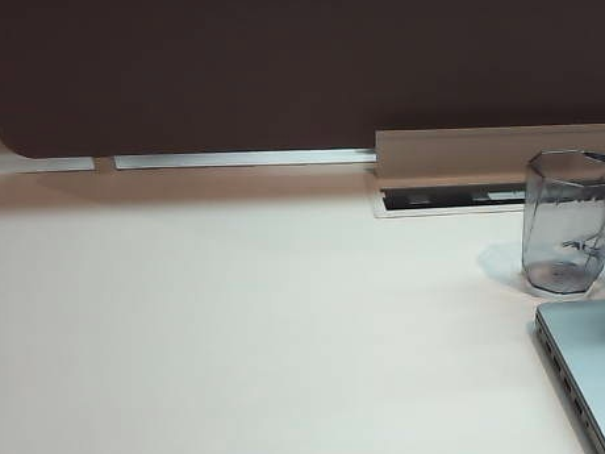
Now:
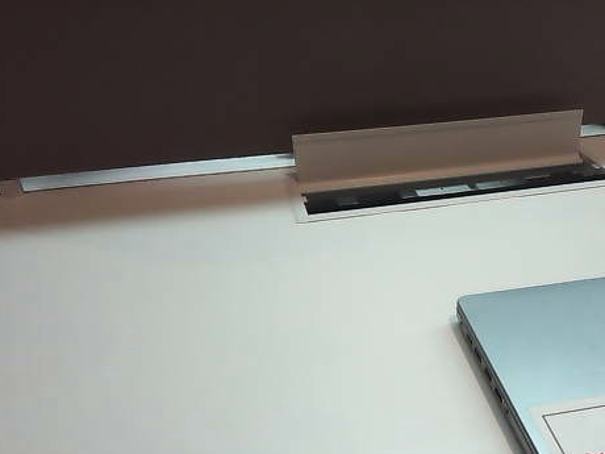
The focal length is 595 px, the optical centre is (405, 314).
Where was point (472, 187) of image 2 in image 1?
[553, 194]
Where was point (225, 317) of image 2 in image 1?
[306, 306]
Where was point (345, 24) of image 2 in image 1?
[439, 23]
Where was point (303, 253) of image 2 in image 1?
[381, 248]
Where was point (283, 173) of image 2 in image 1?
[364, 167]
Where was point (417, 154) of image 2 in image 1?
[498, 157]
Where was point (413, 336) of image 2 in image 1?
[490, 339]
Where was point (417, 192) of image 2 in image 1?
[489, 195]
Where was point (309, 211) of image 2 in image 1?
[388, 207]
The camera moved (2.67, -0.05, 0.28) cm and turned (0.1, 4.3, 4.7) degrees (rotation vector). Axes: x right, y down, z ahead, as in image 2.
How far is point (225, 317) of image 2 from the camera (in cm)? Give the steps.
Match in image 1: (306, 306)
Lens distortion: small
Without the rotation = (306, 306) rotated by (-0.1, -4.3, -4.7) degrees = (259, 317)
Parallax in x = 259 − 225 = 34 px
Pixels from centre = 259 − 405 = -146 px
Depth = (focal length × move right − pixels from centre × move ahead) ÷ parallax = (595 × 2.67 − (-146) × 0.28) ÷ 34 = (1588.65 − (-40.88)) ÷ 34 = 1629.53 ÷ 34 = 47.9 cm
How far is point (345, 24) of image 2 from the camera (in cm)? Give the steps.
Match in image 1: (439, 23)
Lens distortion: small
Without the rotation = (439, 23) rotated by (-0.1, -4.3, -4.7) degrees = (370, 24)
Parallax in x = 370 − 345 = 25 px
Pixels from centre = 370 − 405 = -35 px
Depth = (focal length × move right − pixels from centre × move ahead) ÷ parallax = (595 × 2.67 − (-35) × 0.28) ÷ 25 = (1588.65 − (-9.8)) ÷ 25 = 1598.45 ÷ 25 = 63.9 cm
